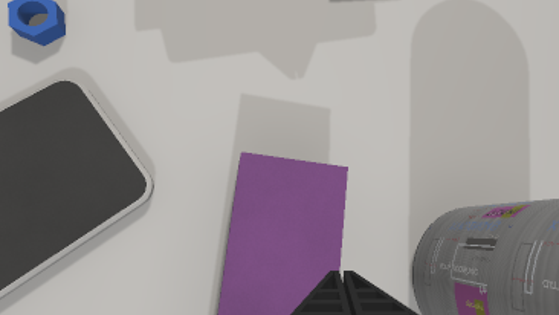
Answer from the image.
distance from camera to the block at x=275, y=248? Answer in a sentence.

Looking through the camera, the block at x=275, y=248 is about 153 mm away.

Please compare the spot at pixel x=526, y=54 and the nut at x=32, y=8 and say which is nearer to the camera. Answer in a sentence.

Comparing the spot at pixel x=526, y=54 with the nut at x=32, y=8, the nearer to the camera is the nut at x=32, y=8.

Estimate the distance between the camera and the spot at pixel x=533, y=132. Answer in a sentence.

The range from the camera to the spot at pixel x=533, y=132 is 218 mm.

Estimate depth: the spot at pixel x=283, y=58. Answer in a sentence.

In camera coordinates, the spot at pixel x=283, y=58 has a depth of 203 mm.

